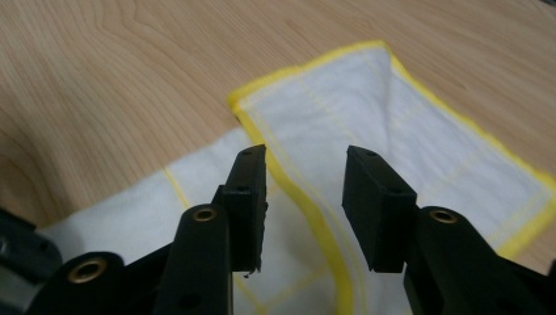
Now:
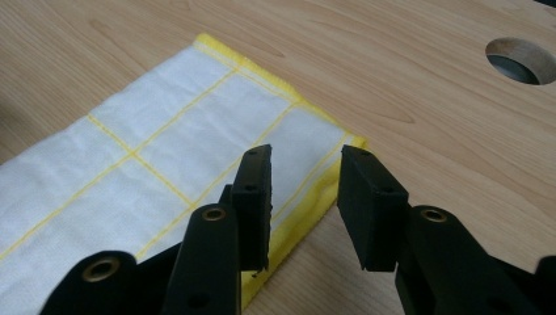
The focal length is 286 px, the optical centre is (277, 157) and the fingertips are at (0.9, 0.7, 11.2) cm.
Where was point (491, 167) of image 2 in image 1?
out of view
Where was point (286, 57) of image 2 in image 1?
[468, 90]
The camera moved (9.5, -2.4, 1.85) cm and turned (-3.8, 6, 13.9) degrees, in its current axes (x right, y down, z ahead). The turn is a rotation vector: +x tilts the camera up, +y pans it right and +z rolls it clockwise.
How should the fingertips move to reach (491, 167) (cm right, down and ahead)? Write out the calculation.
Match in image 1: out of view, so can't triangulate
Depth ≈ 16.1 cm
Right of the camera ≈ 12.2 cm
Down from the camera ≈ 0.6 cm
Offset = (right, down, depth) − fingertips = (12.2, 0.6, 16.1) − (0.9, 0.7, 11.2) = (11.3, -0.1, 4.9) cm
If I closed now, would that point be between the fingertips? no
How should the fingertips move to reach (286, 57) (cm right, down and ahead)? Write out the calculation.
Match in image 1: (468, 90)
Lens distortion: small
With the camera's turn undone = (468, 90) rotated by (3.8, -6, -13.9) degrees = (409, 35)
Parallax in x = 409 − 286 = 123 px
Pixels from centre = 409 − 277 = 132 px
Depth = (focal length × move right − pixels from centre × move ahead) ÷ parallax = (286 × 9.5 − 132 × 1.85) ÷ 123 = (2717 − 244.2) ÷ 123 = 2472.8 ÷ 123 = 20.1 cm
Right of the camera = (x − centre x) × depth ÷ focal length = (286 − 277) × 20.1 ÷ 286 = 0.6 cm
Down from the camera = (y − centre y) × depth ÷ focal length = (57 − 157) × 20.1 ÷ 286 = -7.0 cm
Offset = (right, down, depth) − fingertips = (0.6, -7.0, 20.1) − (0.9, 0.7, 11.2) = (-0.3, -7.7, 8.9) cm
If I closed now, would that point be between the fingertips? no
